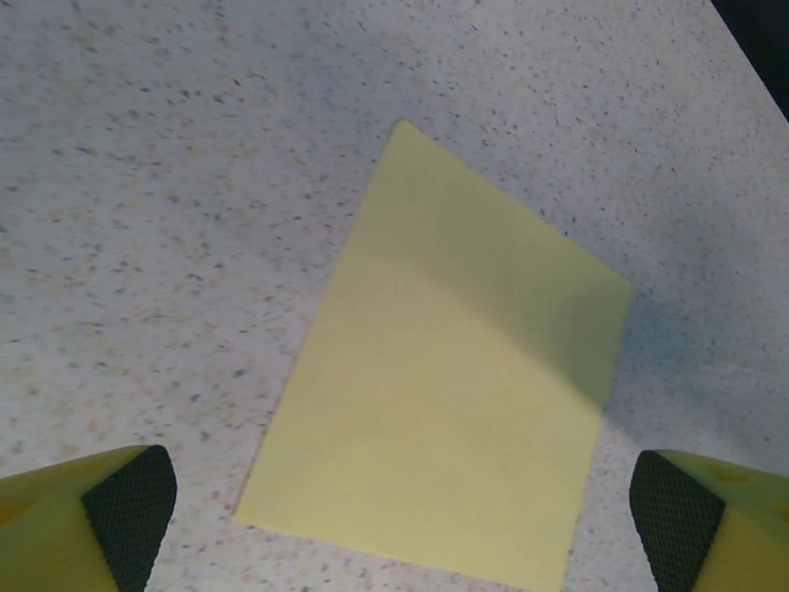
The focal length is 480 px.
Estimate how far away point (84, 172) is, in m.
0.17
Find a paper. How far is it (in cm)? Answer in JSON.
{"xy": [432, 438], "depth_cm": 23.7}
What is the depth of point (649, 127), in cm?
34.3
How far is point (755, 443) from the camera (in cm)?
38.4
